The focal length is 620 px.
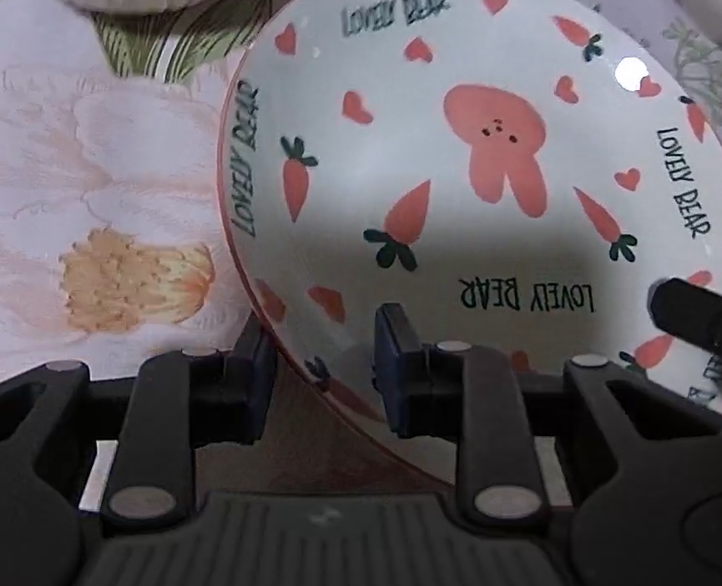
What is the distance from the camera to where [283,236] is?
17.3 cm

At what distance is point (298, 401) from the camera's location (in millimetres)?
171

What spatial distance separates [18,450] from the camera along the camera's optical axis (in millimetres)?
68

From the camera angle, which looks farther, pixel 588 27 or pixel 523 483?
pixel 588 27

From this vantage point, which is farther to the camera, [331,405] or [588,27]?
[588,27]

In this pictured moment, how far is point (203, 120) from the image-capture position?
19.5cm

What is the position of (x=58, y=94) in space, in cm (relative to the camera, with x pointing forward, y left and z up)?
(18.1, 10.0, 6.3)

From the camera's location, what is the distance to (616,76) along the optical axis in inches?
8.99

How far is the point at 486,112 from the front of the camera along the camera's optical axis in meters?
0.224

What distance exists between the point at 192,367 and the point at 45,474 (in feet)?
0.118

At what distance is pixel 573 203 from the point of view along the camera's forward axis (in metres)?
0.220

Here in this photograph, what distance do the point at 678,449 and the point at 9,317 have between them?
162 mm

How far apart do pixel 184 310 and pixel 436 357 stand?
87mm

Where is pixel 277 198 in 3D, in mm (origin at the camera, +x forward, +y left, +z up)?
(174, 24, 27)

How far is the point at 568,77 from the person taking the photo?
0.231 metres

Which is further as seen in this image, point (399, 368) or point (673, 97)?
point (673, 97)

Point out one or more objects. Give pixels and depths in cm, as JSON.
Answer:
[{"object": "rabbit-and-carrot plate", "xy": [482, 181], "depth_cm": 21.2}]

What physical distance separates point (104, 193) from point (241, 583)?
0.492ft
